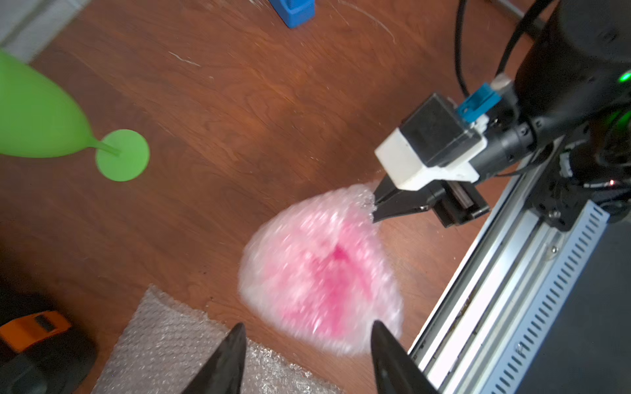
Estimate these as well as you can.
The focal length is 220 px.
Should the end effector go left or right so it's aligned with the bubble wrap located at 169,339? Tell me briefly. -> Left, judging by the image.
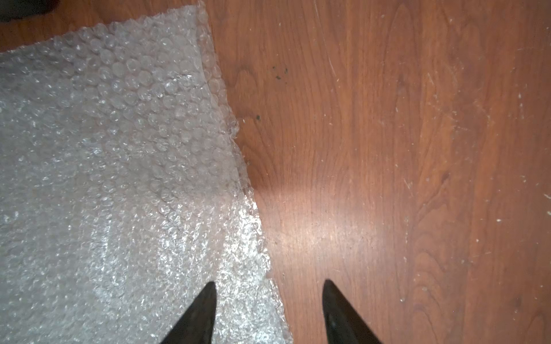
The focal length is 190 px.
Should the end effector go left or right so it's aligned with the bubble wrap located at 129,215? Tell me briefly. -> Left, judging by the image.
